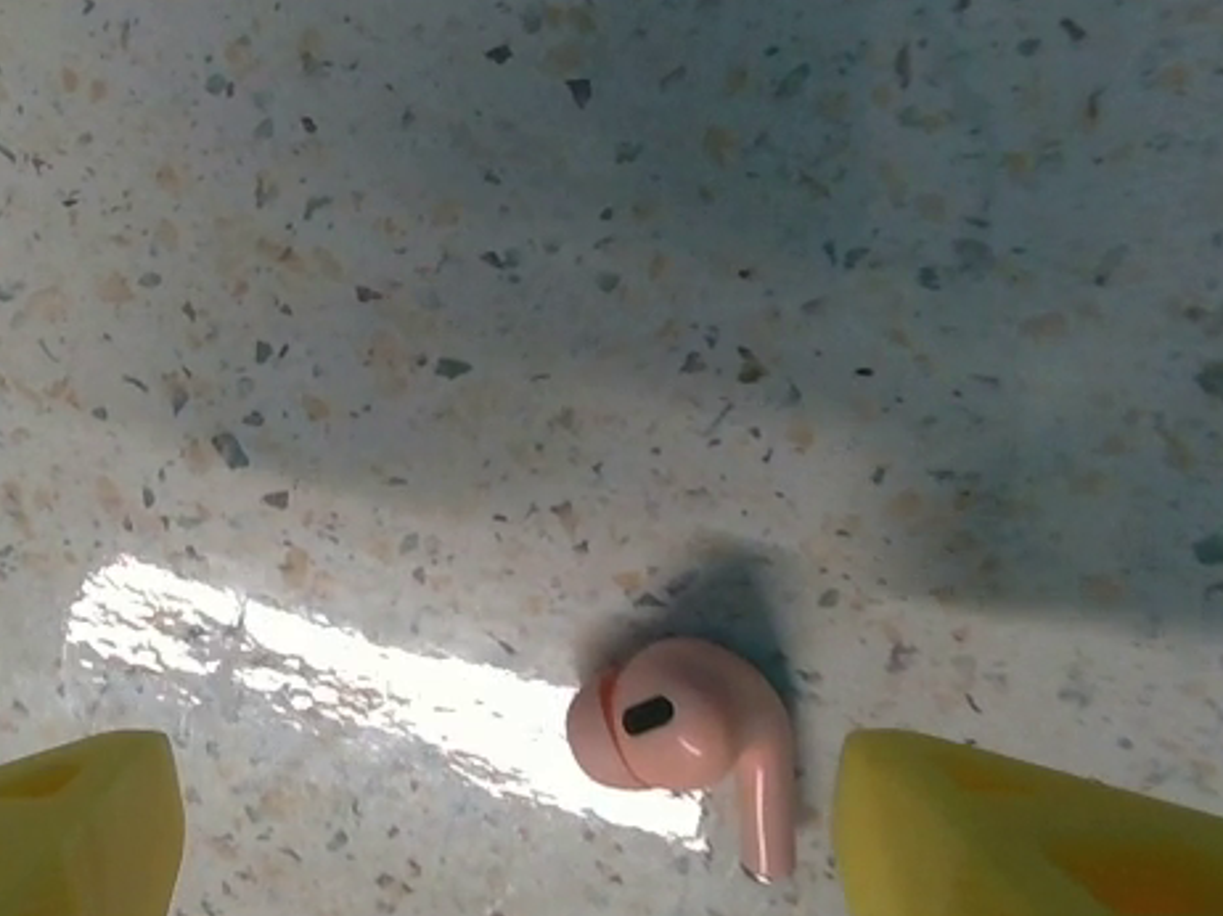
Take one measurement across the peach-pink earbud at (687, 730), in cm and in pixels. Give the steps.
Real size ≈ 2.5 cm
Endpoints: (599, 677), (794, 796)
Size in the image = √((794 - 599)² + (796 - 677)²) = 228 px
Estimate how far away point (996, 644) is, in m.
0.107
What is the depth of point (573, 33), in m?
0.098
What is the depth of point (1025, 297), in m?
0.097
